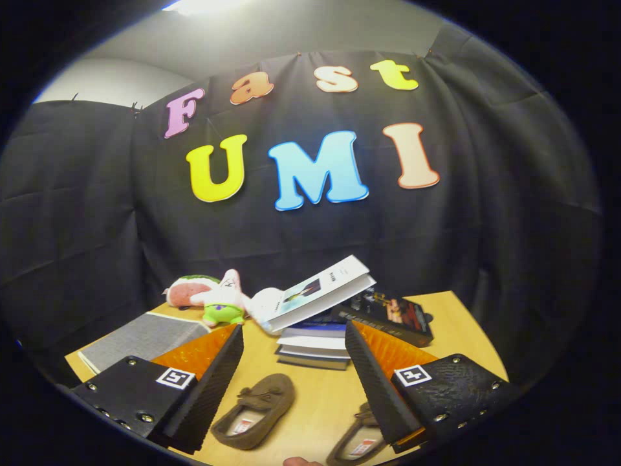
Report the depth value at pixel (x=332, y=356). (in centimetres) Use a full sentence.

Seen from the camera, pixel (x=332, y=356) lies at a depth of 38.1 centimetres.

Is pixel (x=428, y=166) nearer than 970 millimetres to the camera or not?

yes

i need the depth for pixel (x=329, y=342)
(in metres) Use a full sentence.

Pixel (x=329, y=342) sits 0.395 metres from the camera.

